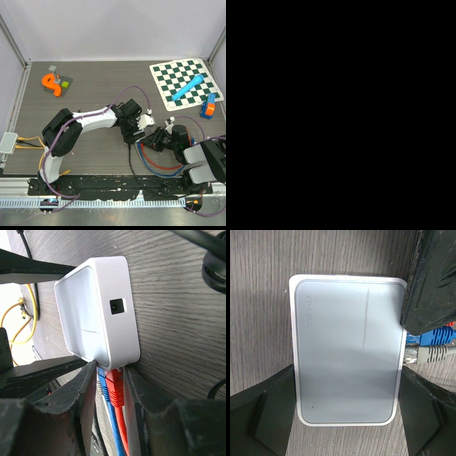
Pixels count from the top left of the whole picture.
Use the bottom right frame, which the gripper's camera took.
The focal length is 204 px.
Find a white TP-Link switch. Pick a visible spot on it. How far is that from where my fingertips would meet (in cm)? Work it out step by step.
Where the fingertips would meet: at (346, 368), depth ≈ 14.9 cm
White TP-Link switch: at (346, 348), depth ≈ 12.4 cm
Forward = object depth − fingertip depth = 12.4 − 14.9 = -2.5 cm
Right of the fingertips ≈ 0.1 cm
Down from the fingertips ≈ -1.6 cm
Total distance = √(forward² + right² + down²) = √((-2.5)² + 0.1² + (-1.6)²) = 3.0 cm
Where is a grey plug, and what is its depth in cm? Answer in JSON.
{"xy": [428, 353], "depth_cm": 13.8}
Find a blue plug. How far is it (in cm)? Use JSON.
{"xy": [433, 336], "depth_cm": 13.2}
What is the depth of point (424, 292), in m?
0.09
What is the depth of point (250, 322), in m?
0.14
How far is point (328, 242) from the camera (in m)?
0.12
